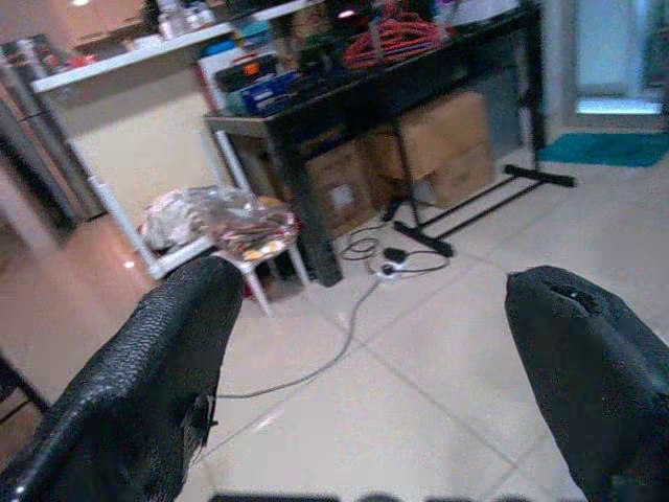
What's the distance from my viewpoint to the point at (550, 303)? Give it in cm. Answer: 7.9
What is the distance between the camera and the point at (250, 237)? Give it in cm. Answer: 149.1
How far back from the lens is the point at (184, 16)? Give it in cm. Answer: 175.5
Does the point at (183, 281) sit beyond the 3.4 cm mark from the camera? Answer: yes
